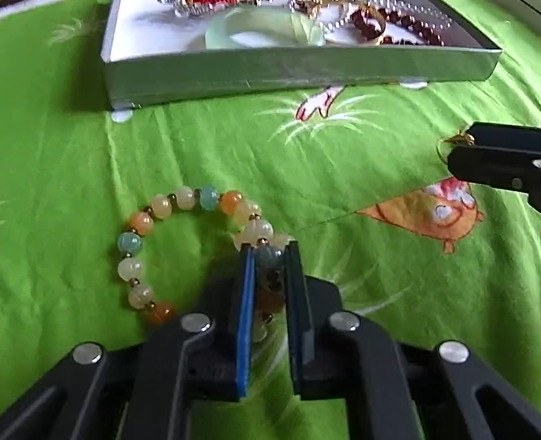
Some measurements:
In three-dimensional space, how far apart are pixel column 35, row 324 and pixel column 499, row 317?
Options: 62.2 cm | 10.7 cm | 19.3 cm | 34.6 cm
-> 19.3 cm
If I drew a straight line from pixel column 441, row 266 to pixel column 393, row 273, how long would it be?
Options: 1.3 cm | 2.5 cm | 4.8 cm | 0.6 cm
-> 2.5 cm
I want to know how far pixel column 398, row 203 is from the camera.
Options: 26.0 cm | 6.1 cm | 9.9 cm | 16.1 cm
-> 16.1 cm
